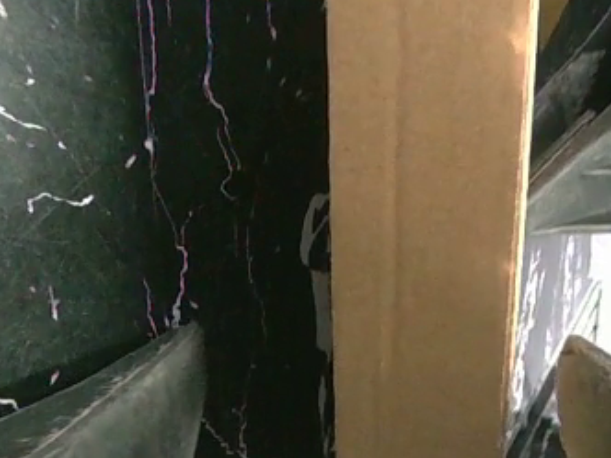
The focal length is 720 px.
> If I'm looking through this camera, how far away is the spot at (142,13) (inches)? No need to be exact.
Around 5 in.
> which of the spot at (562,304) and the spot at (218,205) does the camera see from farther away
I think the spot at (562,304).
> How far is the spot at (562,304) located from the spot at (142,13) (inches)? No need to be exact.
I get 20 in.
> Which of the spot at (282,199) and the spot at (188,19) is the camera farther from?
The spot at (282,199), by depth.
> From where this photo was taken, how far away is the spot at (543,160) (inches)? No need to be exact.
About 9 in from the camera.
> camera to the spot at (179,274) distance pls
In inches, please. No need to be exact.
Its depth is about 6 in.
